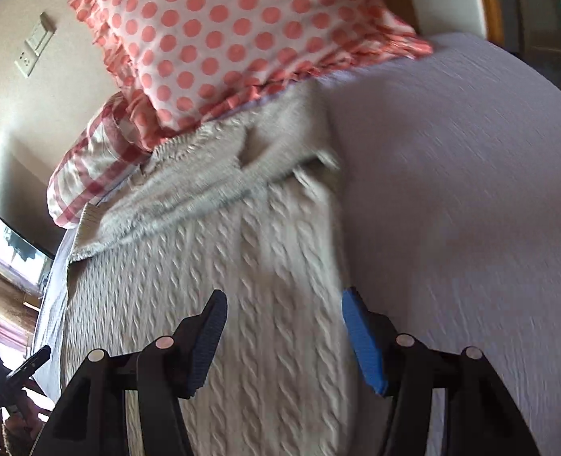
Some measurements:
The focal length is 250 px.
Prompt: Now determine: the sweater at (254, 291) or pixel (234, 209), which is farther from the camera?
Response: Pixel (234, 209).

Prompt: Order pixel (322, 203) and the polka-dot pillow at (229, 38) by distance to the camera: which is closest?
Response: Pixel (322, 203).

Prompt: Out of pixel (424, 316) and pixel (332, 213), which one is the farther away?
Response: Pixel (332, 213).

